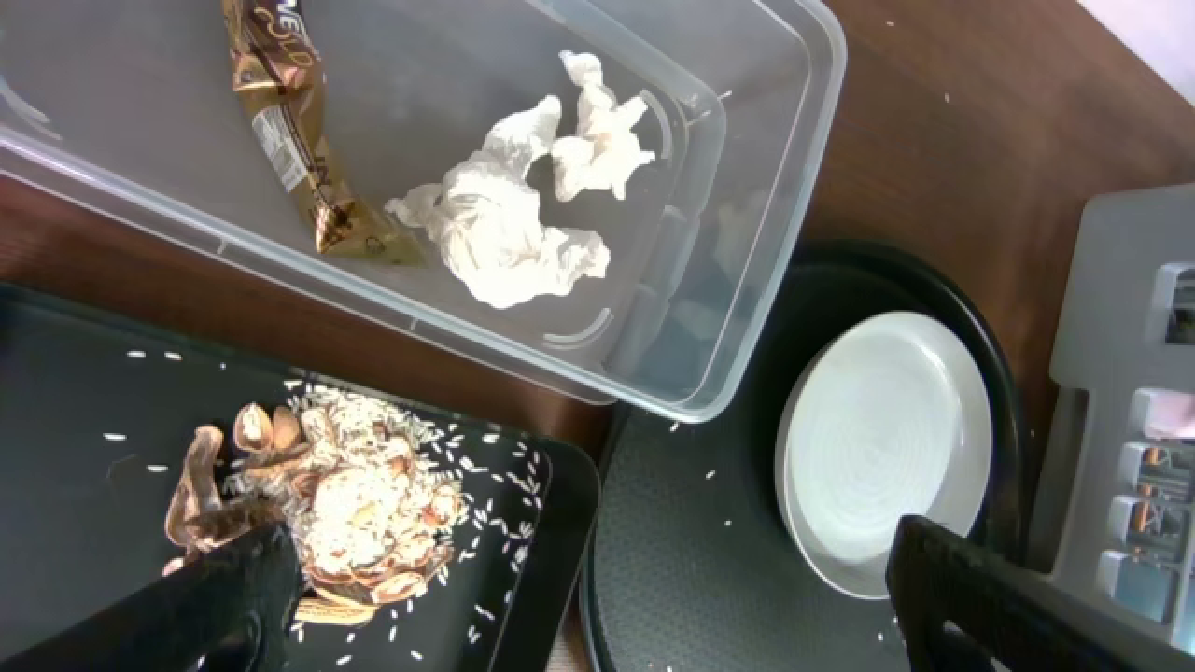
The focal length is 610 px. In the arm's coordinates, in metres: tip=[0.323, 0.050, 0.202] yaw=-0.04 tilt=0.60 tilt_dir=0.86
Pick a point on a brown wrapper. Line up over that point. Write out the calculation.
Brown wrapper: pixel (275, 58)
Spot straight below the gripper: (424, 407)
Error right in the image ≈ -0.062 m
Error up in the image ≈ 0.141 m
Image right, in the arm's axes = (cos(yaw), sin(yaw)) = (cos(-0.04), sin(-0.04)) = (0.999, -0.040)
Image up, in the arm's axes = (-sin(yaw), cos(yaw)) = (0.040, 0.999)
Move = error right × image right + error up × image up = -0.062 × (0.999, -0.040) + 0.141 × (0.040, 0.999) = (-0.056, 0.143) m
Goal = tip + move = (0.323, 0.050) + (-0.056, 0.143) = (0.267, 0.193) m
Length of the move = √((-0.056)² + 0.143²) = 0.154 m
Lined up already (within 0.02 m)? 0.154 ≥ 0.02, so no
